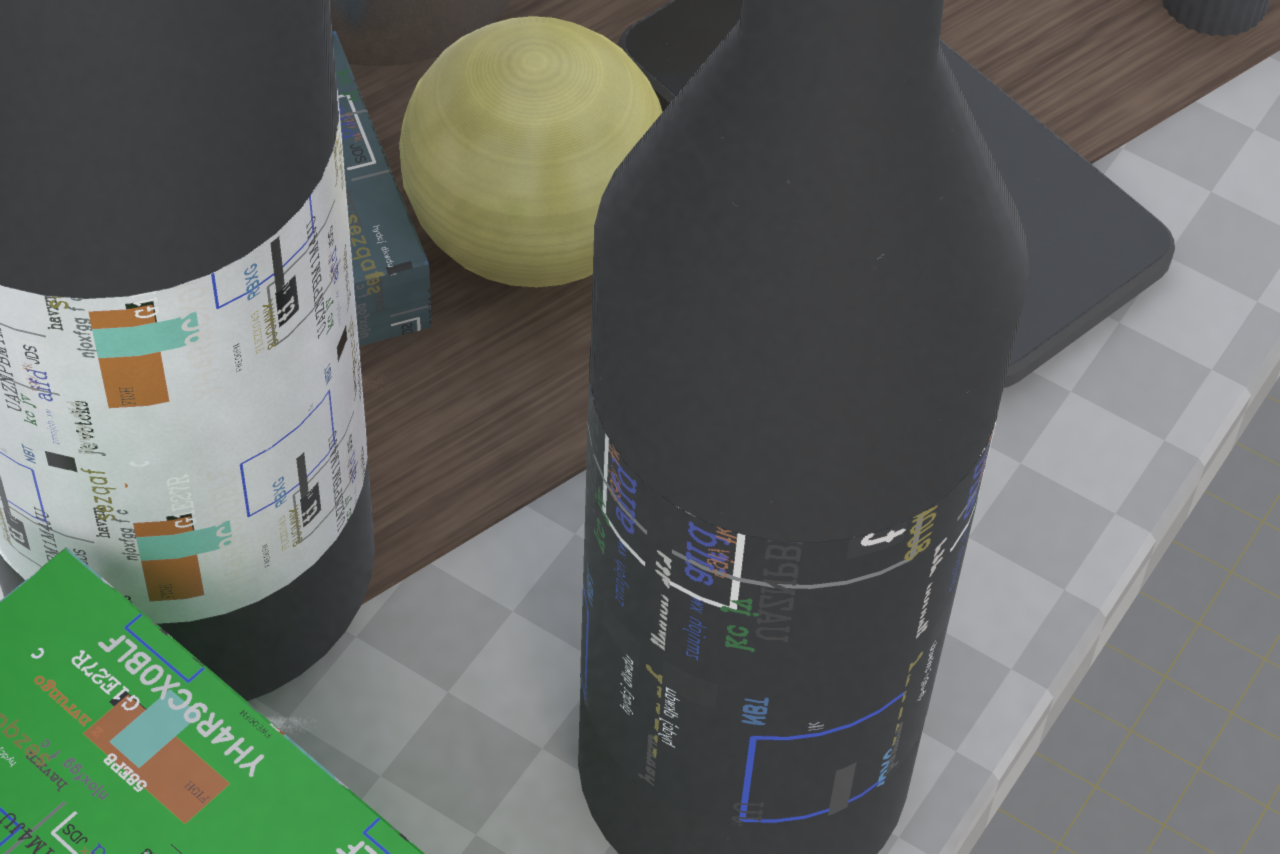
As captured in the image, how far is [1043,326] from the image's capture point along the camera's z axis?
70.3 centimetres

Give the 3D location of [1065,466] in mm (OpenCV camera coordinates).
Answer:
(105, 10, 691)

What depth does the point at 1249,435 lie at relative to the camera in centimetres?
148.2

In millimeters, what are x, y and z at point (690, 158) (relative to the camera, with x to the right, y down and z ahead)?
(8, -44, 458)

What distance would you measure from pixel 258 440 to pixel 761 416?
0.457 ft

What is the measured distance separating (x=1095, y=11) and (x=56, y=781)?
14.97 inches

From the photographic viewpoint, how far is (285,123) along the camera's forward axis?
0.51 meters

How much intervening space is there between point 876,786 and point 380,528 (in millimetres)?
147

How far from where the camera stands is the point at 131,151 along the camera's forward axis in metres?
0.48

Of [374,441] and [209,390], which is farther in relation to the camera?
[374,441]

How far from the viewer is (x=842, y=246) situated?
1.476ft

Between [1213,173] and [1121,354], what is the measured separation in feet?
0.22

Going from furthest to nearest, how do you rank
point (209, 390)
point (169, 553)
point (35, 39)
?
point (169, 553)
point (209, 390)
point (35, 39)

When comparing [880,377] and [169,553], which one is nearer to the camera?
[880,377]

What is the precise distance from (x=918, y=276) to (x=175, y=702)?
0.19 meters

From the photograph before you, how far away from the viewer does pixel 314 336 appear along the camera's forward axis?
1.839 ft

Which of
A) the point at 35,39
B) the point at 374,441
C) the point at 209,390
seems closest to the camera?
the point at 35,39

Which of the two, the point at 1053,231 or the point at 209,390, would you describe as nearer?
the point at 209,390

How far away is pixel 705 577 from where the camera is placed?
513 millimetres

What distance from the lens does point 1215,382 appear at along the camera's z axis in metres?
0.71

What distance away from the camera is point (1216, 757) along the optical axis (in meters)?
1.37

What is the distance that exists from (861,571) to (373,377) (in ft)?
0.72

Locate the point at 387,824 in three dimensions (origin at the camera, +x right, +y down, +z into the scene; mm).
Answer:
(-49, 77, 542)
